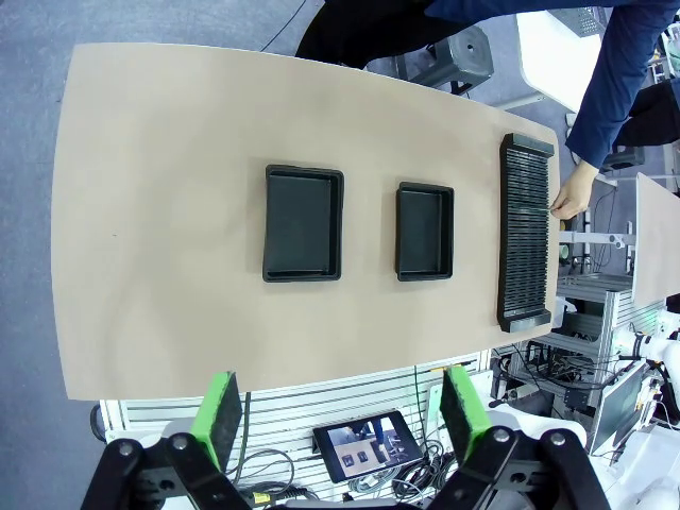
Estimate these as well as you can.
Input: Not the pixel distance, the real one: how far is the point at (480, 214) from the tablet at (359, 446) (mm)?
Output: 613 millimetres
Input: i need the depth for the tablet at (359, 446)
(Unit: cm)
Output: 83.5 centimetres
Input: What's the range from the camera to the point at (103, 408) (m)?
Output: 0.649 metres
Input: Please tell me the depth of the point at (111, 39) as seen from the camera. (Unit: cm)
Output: 113.5 centimetres
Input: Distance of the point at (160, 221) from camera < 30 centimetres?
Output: no
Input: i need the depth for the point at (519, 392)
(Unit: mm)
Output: 2148 millimetres
